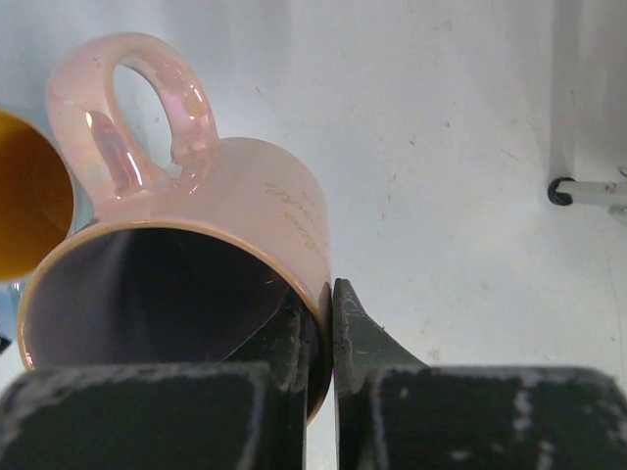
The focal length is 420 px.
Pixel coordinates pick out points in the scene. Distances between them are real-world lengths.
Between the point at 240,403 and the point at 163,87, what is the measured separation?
124 mm

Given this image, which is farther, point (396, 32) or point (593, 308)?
point (593, 308)

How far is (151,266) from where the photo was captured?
161 mm

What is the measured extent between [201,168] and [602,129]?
0.34m

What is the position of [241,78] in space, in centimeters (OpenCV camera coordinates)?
(-5.2, -11.3, 30.7)

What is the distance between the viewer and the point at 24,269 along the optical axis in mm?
215

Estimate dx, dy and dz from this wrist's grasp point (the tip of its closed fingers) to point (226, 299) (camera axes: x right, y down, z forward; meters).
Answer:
(-0.041, 0.008, 0.026)

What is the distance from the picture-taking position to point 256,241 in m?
0.10

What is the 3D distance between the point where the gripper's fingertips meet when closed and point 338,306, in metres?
0.04

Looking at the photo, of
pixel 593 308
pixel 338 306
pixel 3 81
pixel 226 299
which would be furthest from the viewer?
pixel 593 308

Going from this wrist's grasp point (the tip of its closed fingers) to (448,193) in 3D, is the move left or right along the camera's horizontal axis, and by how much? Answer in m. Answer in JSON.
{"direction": "right", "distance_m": 0.101}

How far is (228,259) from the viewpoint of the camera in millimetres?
175

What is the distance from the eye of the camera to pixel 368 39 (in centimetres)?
30.7

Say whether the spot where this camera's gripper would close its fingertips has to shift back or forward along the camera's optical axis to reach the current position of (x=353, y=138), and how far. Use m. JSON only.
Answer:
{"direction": "forward", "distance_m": 0.169}

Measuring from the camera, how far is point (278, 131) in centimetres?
31.4

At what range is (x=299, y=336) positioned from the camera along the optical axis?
0.304ft

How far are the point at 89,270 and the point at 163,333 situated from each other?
0.121ft

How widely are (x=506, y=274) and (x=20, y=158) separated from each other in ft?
1.19

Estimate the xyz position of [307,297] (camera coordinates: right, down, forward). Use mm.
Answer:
(-2, 16, 106)

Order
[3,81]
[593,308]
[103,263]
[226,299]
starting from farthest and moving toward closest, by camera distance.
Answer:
[593,308] → [3,81] → [226,299] → [103,263]

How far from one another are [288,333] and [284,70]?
0.844 feet

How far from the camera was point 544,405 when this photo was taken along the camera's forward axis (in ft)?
0.10

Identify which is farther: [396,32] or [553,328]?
[553,328]

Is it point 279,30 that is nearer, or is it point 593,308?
point 279,30

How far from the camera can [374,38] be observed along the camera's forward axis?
1.009ft

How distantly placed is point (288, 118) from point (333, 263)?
11.6 centimetres

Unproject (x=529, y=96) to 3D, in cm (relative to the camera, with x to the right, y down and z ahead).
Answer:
(16.9, -10.8, 32.0)
